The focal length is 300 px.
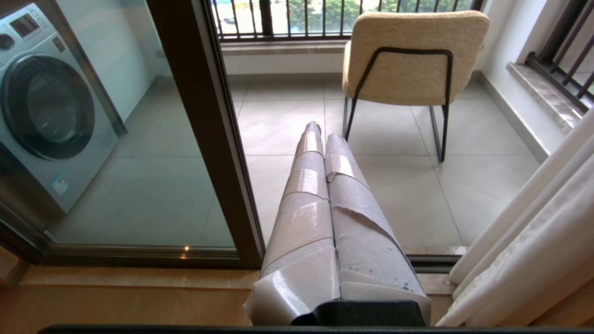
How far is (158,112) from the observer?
658 millimetres

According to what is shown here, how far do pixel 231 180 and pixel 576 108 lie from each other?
150.5 cm

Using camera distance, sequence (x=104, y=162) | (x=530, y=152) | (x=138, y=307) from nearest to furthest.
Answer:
(x=104, y=162), (x=138, y=307), (x=530, y=152)

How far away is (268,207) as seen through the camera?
4.761ft

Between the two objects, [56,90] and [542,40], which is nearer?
[56,90]

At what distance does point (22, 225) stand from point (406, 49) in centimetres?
151.1

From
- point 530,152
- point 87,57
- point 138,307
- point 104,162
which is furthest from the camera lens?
point 530,152

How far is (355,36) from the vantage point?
1.132m

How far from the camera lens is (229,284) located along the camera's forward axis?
1.156 meters

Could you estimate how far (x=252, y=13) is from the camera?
6.435 feet

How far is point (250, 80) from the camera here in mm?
2160

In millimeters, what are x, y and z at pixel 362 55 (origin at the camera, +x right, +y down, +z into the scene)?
(263, -462, 1189)

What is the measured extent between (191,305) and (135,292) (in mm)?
223

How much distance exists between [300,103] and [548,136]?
1.315m

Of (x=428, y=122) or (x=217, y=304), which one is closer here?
(x=217, y=304)

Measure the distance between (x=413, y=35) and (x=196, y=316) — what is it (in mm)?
1263

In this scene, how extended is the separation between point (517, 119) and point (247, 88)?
1632 millimetres

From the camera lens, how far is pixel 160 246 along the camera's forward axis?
112.8 cm

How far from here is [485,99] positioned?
1.855 m

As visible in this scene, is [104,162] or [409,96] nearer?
[104,162]

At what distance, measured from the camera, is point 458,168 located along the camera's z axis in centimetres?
149.8

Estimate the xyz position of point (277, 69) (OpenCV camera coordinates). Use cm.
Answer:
(-12.6, -72.2, 212.8)

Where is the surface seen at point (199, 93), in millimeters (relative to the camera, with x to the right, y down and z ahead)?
(-191, -157, 602)
